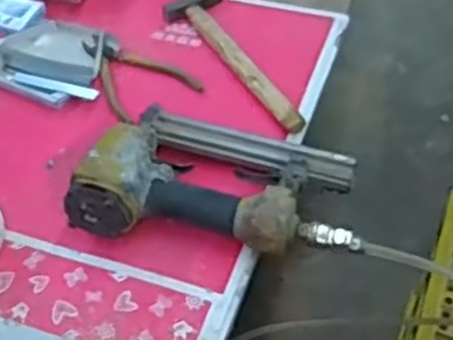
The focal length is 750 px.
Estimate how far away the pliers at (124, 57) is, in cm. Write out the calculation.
Edge pixels: (100, 85), (203, 85)
Actual size across the view ≈ 11.4 cm
Apparent size = 203 - 100 = 103 px
Depth = focal length * actual size / apparent size = 750 * 11.4 / 103 = 83.0 cm
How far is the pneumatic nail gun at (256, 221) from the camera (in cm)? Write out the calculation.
Edge pixels: (110, 126), (349, 190)
Actual size across the view ≈ 22.4 cm
Apparent size = sqrt((349 - 110)^2 + (190 - 126)^2) = 247 px
Depth = focal length * actual size / apparent size = 750 * 22.4 / 247 = 68.0 cm
